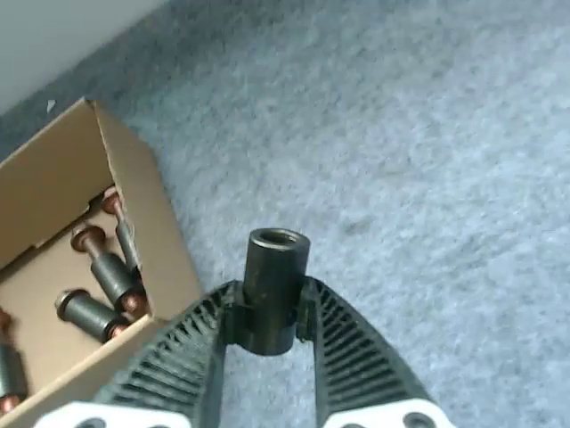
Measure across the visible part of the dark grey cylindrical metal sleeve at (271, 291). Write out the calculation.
True size: about 1.7 cm
Edge pixels: (242, 288), (299, 295)
Apparent size = sqrt((299 - 242)^2 + (295 - 288)^2) = 57 px
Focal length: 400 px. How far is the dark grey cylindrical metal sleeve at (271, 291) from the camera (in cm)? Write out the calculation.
Depth = focal length * true size / apparent size = 400 * 1.7 / 57 = 11.9 cm
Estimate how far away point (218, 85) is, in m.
0.281
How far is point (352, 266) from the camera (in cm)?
19.5
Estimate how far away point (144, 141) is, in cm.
28.9
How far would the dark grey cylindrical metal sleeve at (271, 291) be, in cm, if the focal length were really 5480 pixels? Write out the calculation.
Depth = focal length * true size / apparent size = 5480 * 1.7 / 57 = 163.4 cm
